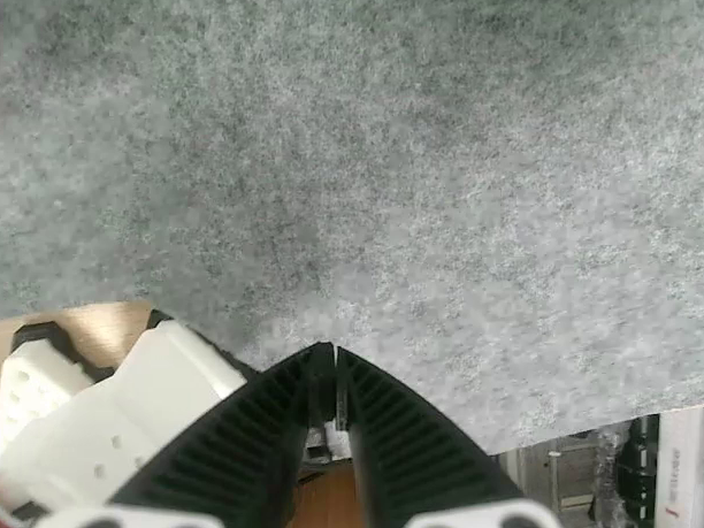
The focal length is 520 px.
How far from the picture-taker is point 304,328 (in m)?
0.214

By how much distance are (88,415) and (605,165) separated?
0.199 m

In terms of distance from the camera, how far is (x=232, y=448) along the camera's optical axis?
9.7 centimetres

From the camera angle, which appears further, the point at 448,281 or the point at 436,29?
the point at 448,281

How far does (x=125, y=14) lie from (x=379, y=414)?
15.1 centimetres

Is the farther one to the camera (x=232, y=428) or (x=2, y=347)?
(x=2, y=347)

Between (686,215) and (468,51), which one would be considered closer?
(468,51)

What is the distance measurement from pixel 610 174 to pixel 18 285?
0.756 ft

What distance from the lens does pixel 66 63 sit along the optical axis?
0.176 meters

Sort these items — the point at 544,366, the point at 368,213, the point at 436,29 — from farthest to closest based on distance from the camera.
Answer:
the point at 544,366, the point at 368,213, the point at 436,29

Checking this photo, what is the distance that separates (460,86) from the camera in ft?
0.593

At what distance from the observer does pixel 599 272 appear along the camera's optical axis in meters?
0.208

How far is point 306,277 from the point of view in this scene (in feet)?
0.674

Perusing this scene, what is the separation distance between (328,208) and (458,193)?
4.9cm

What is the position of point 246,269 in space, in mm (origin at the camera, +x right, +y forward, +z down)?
(-41, 204, 2)

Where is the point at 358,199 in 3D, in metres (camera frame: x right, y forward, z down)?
(0.002, 0.194, -0.024)

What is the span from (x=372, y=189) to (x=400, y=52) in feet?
0.157

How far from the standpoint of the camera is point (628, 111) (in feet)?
0.608

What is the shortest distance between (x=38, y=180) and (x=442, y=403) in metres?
0.182

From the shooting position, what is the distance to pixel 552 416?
23.2 centimetres

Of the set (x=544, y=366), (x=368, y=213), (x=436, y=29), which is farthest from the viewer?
(x=544, y=366)

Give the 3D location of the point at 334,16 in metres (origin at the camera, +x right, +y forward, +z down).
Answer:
(-0.006, 0.172, -0.081)

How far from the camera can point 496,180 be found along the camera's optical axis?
19.3 centimetres
